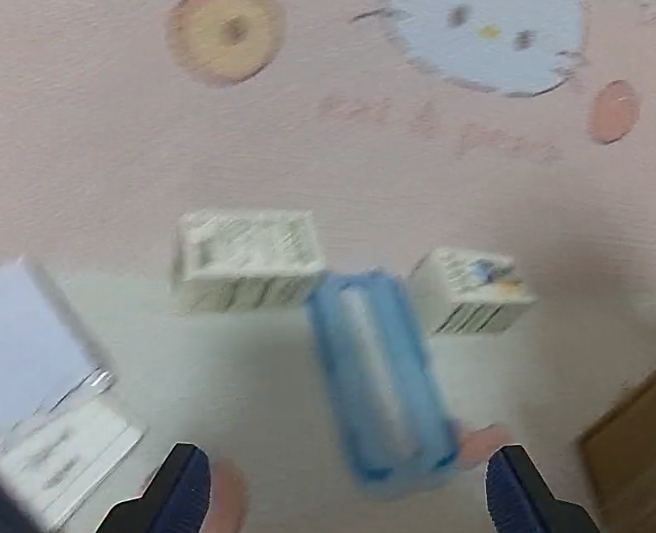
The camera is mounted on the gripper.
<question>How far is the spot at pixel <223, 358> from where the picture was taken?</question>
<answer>roughly 11.5 inches</answer>
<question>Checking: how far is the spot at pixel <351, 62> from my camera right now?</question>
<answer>roughly 12.3 inches</answer>
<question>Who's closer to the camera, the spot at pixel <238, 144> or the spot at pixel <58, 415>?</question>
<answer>the spot at pixel <58, 415></answer>
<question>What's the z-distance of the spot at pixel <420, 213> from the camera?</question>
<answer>roughly 15.0 inches</answer>
